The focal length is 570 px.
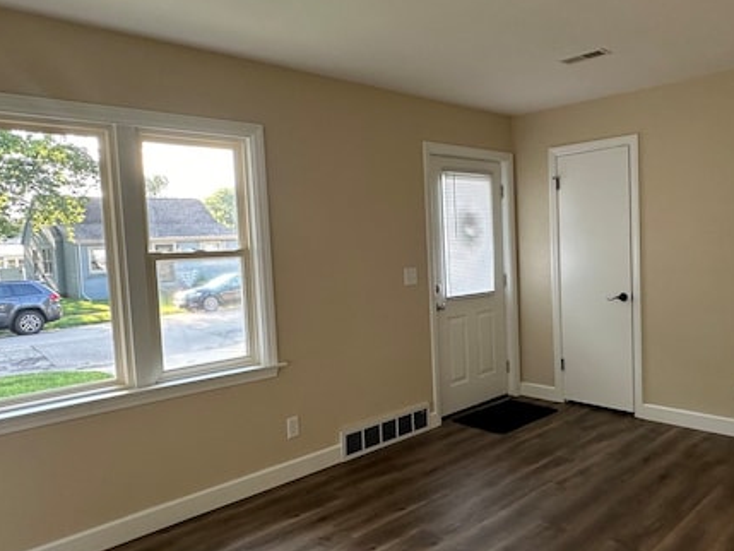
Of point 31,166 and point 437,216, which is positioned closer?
point 31,166

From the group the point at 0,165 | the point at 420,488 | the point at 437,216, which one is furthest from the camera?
the point at 437,216

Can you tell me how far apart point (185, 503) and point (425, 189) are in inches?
101

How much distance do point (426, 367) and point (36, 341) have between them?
249 centimetres

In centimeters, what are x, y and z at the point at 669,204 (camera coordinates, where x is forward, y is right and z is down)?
(390, 219, -51)

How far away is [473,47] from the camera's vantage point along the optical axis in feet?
10.3

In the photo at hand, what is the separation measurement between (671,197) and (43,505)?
413cm

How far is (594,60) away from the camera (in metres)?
3.33

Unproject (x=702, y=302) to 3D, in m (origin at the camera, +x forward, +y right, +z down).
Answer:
(3.77, 2.35, 0.19)

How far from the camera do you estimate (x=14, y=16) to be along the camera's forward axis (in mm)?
2689

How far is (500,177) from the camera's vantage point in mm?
4844

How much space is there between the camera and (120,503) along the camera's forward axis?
295 cm

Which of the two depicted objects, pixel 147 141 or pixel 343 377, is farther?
pixel 343 377

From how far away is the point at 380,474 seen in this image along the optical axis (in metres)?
3.53

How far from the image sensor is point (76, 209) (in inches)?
115

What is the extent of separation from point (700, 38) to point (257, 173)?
2581mm

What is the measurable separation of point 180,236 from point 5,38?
1.13 metres

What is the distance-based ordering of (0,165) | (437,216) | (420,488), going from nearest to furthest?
(0,165), (420,488), (437,216)

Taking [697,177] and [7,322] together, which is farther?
[697,177]

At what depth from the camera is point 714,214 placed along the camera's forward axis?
3662 mm

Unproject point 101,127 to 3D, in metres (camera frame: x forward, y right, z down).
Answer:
(2.93, -1.27, -0.72)

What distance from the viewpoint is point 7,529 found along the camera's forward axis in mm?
2667

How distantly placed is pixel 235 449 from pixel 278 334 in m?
0.68
